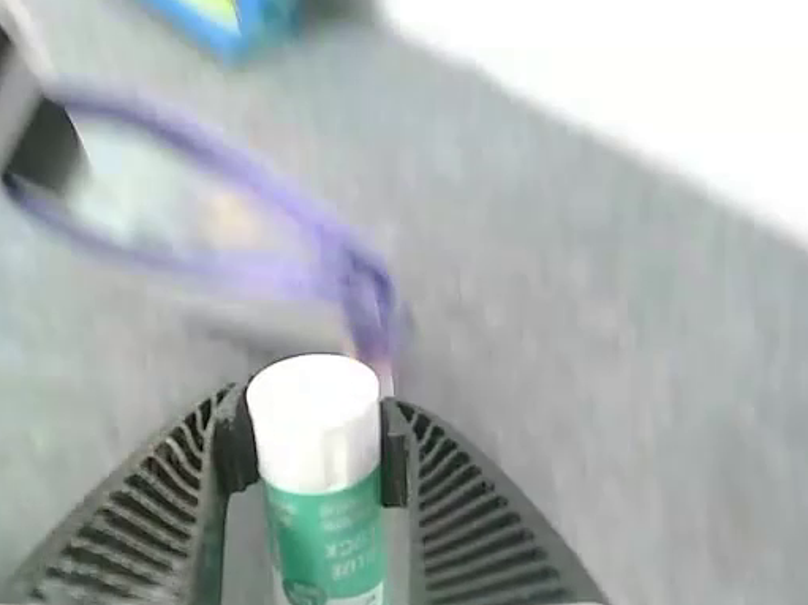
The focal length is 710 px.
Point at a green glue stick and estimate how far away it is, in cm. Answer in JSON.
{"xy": [326, 536], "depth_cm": 12.2}
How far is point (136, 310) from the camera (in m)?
0.399
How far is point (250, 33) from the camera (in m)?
0.562
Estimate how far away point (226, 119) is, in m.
0.515
